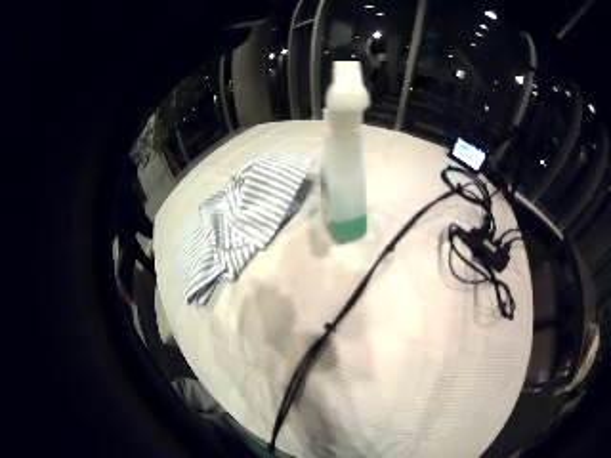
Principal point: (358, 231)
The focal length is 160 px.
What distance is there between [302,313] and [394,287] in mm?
124

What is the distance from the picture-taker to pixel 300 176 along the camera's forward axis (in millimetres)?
238

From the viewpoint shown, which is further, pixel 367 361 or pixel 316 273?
pixel 316 273

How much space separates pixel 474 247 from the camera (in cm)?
23.4

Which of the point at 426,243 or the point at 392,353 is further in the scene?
the point at 426,243

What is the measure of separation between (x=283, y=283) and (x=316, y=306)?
5.4 cm

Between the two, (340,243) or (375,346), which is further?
(340,243)

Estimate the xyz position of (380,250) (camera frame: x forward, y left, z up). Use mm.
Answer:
(223, -33, -29)

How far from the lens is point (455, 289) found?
0.200 m

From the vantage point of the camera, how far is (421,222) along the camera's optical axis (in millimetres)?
262

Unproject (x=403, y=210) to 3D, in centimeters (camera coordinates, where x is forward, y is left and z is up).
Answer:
(26.8, -8.0, 3.5)

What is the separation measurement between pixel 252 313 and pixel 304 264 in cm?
10.2

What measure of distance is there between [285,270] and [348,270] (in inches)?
3.45

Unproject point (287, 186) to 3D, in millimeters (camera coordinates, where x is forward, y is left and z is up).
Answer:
(228, 114, 72)

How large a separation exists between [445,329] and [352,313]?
0.441 ft

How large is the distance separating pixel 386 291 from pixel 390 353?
84mm

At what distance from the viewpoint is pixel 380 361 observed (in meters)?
0.142

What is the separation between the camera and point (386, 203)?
0.907 ft

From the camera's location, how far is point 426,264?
8.71 inches

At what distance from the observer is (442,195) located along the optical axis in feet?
0.963

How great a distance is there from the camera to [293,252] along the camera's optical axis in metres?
0.214
